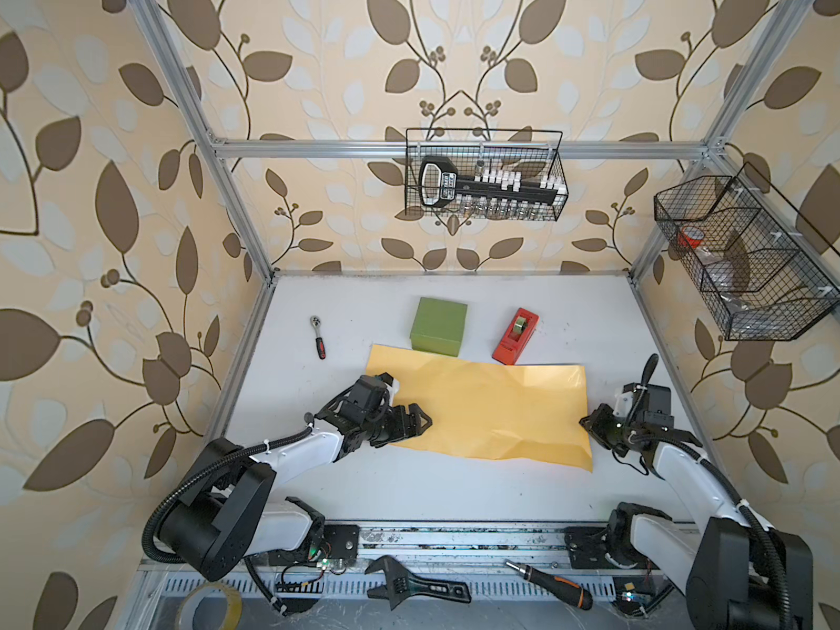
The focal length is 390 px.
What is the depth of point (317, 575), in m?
0.731
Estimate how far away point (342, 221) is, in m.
1.113
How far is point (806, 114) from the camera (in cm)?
70.6
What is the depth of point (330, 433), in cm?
61.5
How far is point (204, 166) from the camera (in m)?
0.942
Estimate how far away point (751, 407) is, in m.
0.830
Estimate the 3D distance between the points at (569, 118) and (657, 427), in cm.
68.3
